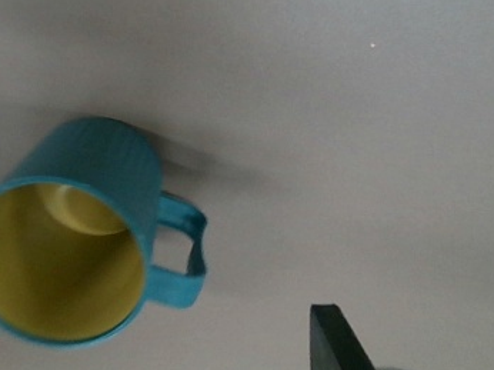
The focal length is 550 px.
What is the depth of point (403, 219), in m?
0.316
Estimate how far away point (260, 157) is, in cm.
31.1
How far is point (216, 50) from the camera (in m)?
0.296
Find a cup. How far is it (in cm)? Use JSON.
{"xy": [59, 269], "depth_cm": 29.4}
